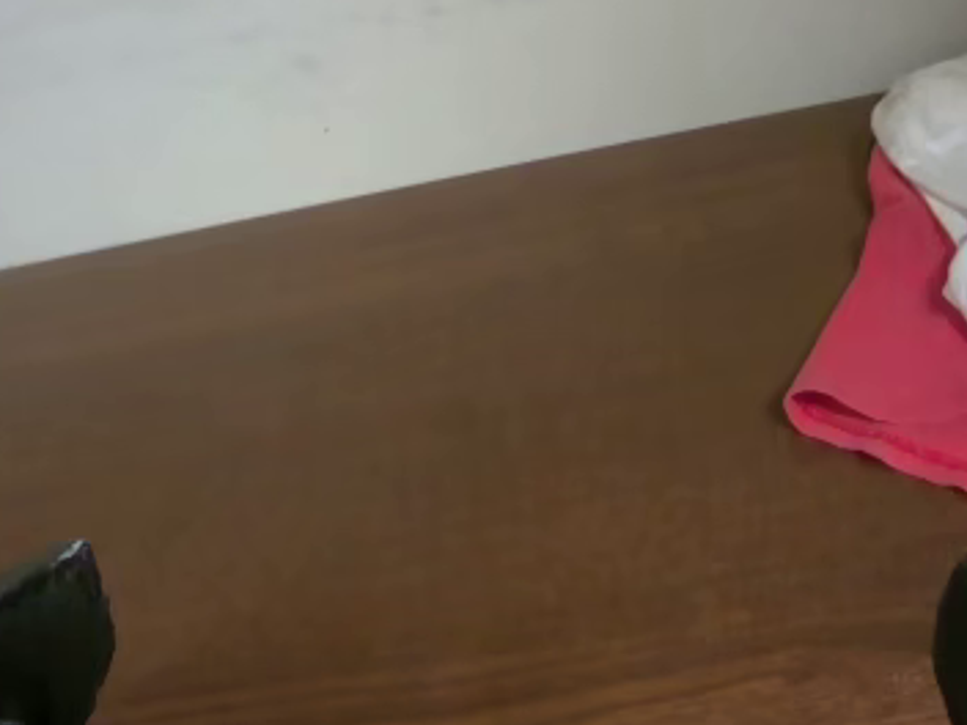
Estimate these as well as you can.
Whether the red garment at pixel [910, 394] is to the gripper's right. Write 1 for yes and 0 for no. 1
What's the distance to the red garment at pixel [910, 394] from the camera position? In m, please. I'd estimate 0.350 m.
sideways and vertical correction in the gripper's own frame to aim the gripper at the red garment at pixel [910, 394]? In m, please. It's 0.151 m to the right and 0.121 m down in the gripper's frame.
